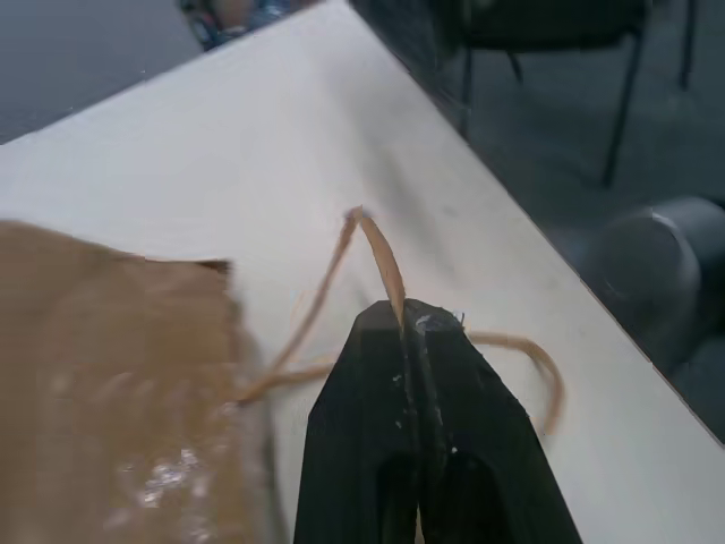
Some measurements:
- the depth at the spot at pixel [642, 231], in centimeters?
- 30.6 centimeters.
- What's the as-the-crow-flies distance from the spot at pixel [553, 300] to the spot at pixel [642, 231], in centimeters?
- The distance is about 19.0 centimeters.
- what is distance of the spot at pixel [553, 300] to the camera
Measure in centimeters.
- Depth: 16.7 centimeters.
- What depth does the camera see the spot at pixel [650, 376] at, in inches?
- That's 5.5 inches.
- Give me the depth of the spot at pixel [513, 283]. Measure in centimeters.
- About 17.7 centimeters from the camera.
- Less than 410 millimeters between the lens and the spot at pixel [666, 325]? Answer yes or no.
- Yes
